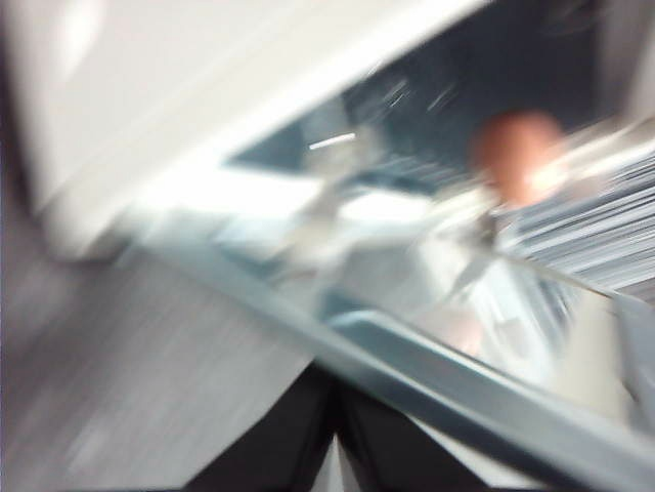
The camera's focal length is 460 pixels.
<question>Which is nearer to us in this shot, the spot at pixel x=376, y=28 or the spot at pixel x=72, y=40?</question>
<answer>the spot at pixel x=376, y=28</answer>
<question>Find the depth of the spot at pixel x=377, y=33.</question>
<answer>8.3 cm</answer>
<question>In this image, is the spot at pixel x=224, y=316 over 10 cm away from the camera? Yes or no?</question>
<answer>yes</answer>
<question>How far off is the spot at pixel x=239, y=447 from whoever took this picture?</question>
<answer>7.8 cm</answer>
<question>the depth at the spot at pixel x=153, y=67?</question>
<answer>10.4 cm</answer>
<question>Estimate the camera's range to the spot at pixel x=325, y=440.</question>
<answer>10.2 cm</answer>
